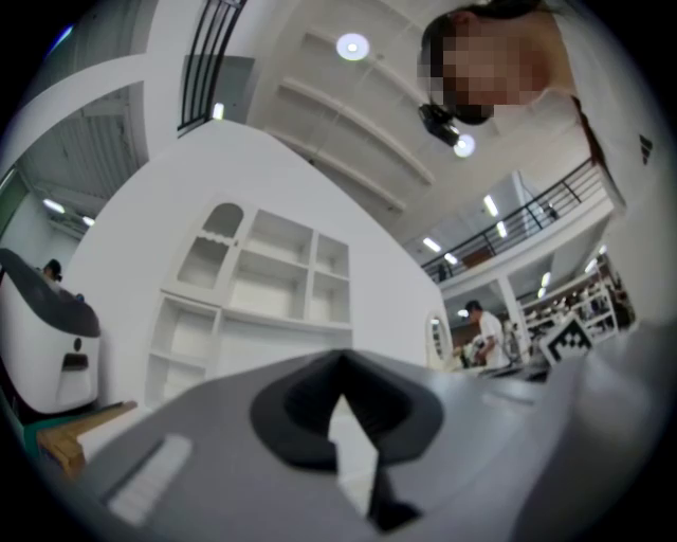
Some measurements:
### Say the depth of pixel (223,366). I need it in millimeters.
647

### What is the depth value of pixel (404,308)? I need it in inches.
63.5

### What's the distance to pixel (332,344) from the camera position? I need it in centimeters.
101.3

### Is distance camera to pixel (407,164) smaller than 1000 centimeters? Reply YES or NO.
YES

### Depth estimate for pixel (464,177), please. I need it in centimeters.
422.1

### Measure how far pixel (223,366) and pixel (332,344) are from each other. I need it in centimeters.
66.6

